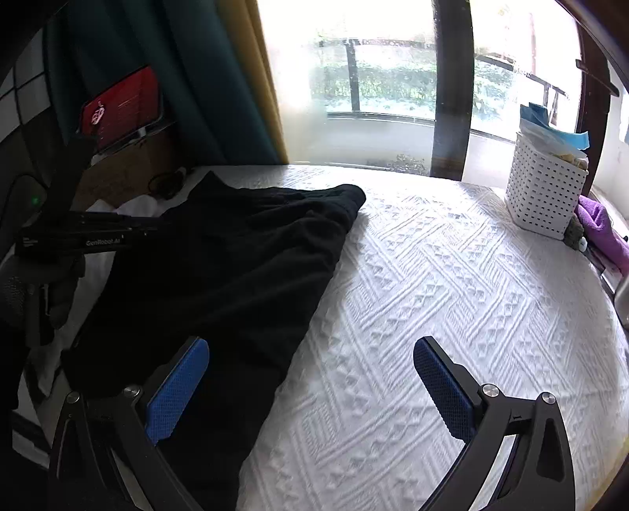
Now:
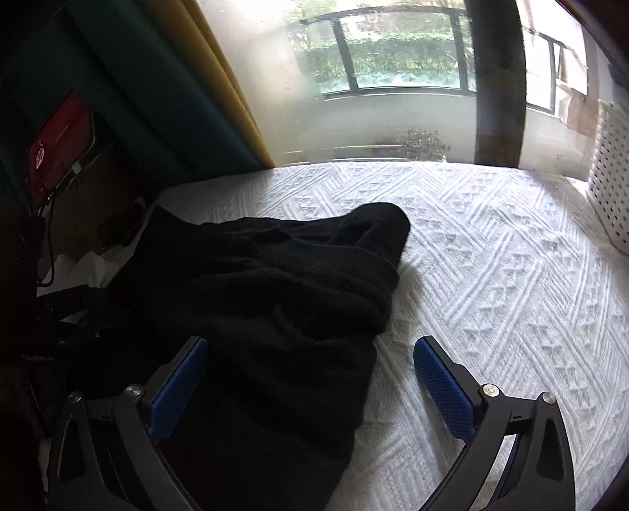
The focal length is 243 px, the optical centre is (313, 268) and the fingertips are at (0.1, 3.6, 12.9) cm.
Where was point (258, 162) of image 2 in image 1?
[277, 158]
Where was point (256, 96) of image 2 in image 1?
[284, 103]
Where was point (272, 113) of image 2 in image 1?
[293, 119]
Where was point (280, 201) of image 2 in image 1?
[293, 183]
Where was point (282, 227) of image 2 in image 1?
[300, 192]
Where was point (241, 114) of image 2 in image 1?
[271, 114]
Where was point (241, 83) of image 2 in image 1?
[276, 87]
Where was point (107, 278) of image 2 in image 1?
[159, 214]
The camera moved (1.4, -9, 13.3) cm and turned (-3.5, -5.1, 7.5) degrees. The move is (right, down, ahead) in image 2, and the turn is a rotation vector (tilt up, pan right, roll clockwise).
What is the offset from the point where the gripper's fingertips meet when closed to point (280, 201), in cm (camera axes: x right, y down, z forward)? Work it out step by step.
Same point in image 1: (293, 183)
Lens distortion: too large to triangulate
Depth by eye ≈ 22.9 cm
Right of the camera ≈ -3.2 cm
Down from the camera ≈ -6.6 cm
Offset = (right, down, depth) - fingertips = (-3.2, -6.6, 22.9) - (0.1, 3.6, 12.9) = (-3.3, -10.2, 10.0) cm
Between the fingers? no
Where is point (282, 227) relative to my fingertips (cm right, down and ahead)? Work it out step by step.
Same point in image 1: (300, 192)
Lens distortion: small
Corrected for the turn = (300, 192) rotated by (3.5, 5.1, -7.5) degrees = (311, 177)
Disparity in y = 177 - 227 = -50 px
Pixels from centre = 177 - 268 = -91 px
Depth = (focal length · move down - pixels from centre · move ahead) / disparity = (243 · (-9) - (-91) · 13.3) / (-50) = (-2187 - (-1210.3)) / (-50) = -976.7 / (-50) = 19.5 cm
Right of the camera = (x - centre x) · depth / focal length = (282 - 313) · 19.5 / 243 = -2.5 cm
Down from the camera = (y - centre y) · depth / focal length = (227 - 268) · 19.5 / 243 = -3.3 cm
Offset = (right, down, depth) - fingertips = (-2.5, -3.3, 19.5) - (0.1, 3.6, 12.9) = (-2.6, -6.9, 6.6) cm
Between the fingers? no
